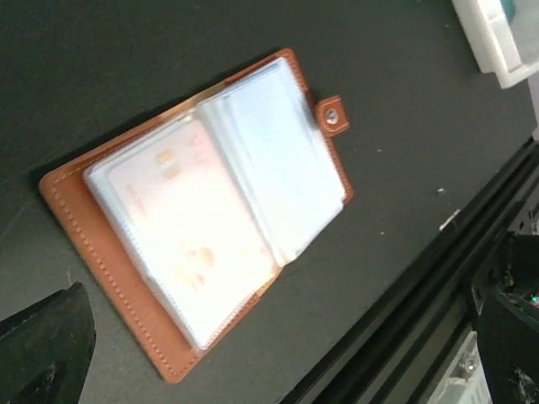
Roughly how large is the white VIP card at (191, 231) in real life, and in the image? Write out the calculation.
Physical size ≈ 9.1 cm
Edges: (137, 141), (238, 308)
Apparent size = √((238 − 137)² + (308 − 141)²) = 195 px
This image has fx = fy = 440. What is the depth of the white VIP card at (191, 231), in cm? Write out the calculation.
Distance = focal length × physical size / apparent size = 440 × 9.1 / 195 = 20.5 cm
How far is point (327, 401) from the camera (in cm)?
26.0
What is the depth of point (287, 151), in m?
0.240
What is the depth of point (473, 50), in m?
0.464
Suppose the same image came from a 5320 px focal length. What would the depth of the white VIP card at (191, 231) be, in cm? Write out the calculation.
Distance = focal length × physical size / apparent size = 5320 × 9.1 / 195 = 248.3 cm
